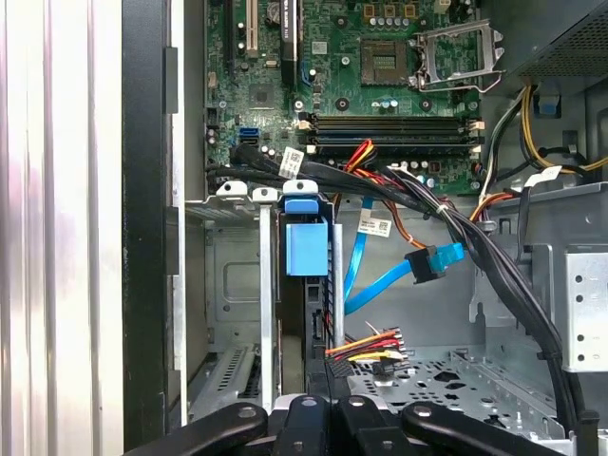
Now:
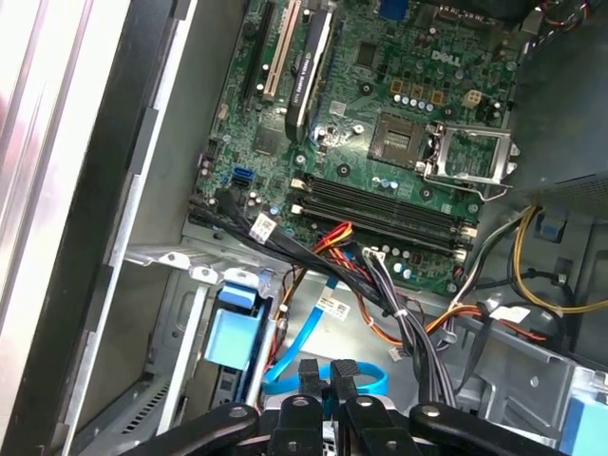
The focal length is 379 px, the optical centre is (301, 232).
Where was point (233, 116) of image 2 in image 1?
[222, 82]
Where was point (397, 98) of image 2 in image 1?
[373, 21]
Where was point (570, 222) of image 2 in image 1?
[564, 95]
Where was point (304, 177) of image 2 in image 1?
[309, 117]
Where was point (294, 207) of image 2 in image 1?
[309, 147]
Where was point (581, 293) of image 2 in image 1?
[594, 156]
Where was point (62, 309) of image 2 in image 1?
[142, 258]
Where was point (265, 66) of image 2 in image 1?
[240, 25]
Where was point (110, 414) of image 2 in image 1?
[198, 383]
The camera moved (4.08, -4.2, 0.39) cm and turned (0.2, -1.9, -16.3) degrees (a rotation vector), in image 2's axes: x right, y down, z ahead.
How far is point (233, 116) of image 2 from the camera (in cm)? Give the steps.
In image 1: (222, 82)
Lens distortion: small
Corrected for the turn = (222, 82) rotated by (-0.2, 1.9, 16.3) degrees = (280, 70)
Disparity in x = 280 - 233 = 47 px
Pixels from centre = 280 - 301 = -21 px
Depth = (focal length * move right - pixels from centre * move ahead) / disparity = (379 * 4.08 - (-21) * 0.39) / 47 = (1546.32 - (-8.19)) / 47 = 1554.51 / 47 = 33.1 cm
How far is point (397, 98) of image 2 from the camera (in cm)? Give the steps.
In image 1: (373, 21)
Lens distortion: small
Corrected for the turn = (373, 21) rotated by (-0.2, 1.9, 16.3) degrees = (443, 51)
Disparity in y = 51 - 98 = -47 px
Pixels from centre = 51 - 232 = -181 px
Depth = (focal length * move down - pixels from centre * move ahead) / disparity = (379 * (-4.2) - (-181) * 0.39) / (-47) = (-1591.8 - (-70.59)) / (-47) = -1521.21 / (-47) = 32.4 cm
